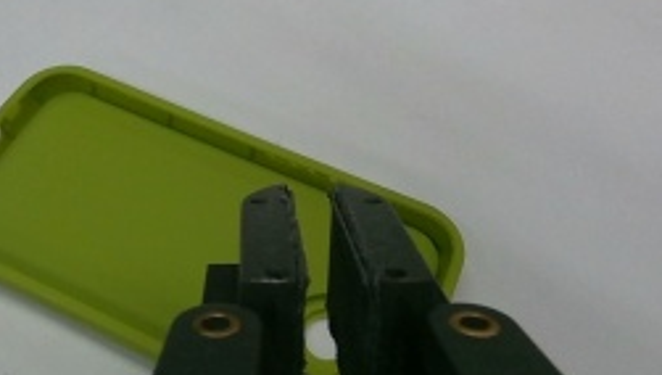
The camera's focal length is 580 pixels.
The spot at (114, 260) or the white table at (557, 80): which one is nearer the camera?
spot at (114, 260)
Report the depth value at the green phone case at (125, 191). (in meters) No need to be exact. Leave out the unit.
0.18
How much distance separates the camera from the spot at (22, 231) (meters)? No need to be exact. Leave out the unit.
0.17
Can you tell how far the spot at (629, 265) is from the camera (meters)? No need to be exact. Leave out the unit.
0.19
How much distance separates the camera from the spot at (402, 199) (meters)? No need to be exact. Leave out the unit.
0.19
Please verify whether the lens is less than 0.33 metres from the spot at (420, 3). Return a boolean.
True
